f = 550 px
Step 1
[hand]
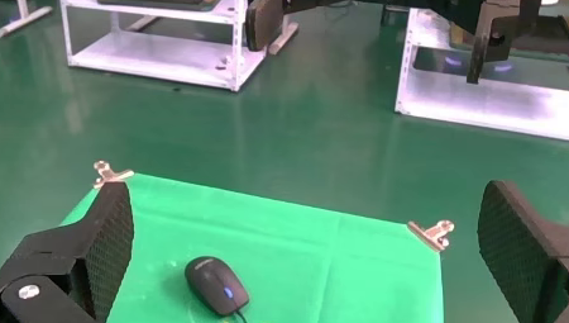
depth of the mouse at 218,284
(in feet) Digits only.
2.5
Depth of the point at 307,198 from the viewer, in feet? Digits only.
6.5
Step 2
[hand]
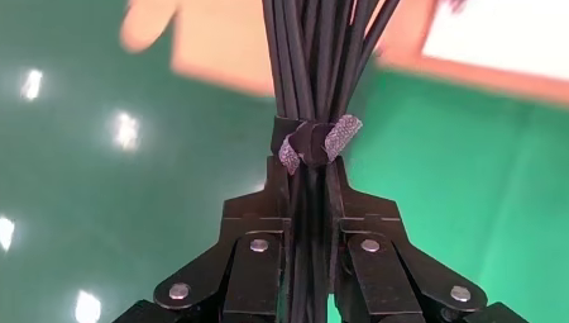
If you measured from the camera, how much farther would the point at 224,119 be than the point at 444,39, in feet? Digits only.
0.4
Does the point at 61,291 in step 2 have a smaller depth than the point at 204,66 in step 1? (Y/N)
Y
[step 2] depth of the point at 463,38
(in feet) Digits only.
1.1
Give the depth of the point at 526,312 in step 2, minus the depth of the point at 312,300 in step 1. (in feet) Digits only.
-1.5
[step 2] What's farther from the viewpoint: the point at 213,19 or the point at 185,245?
point at 185,245
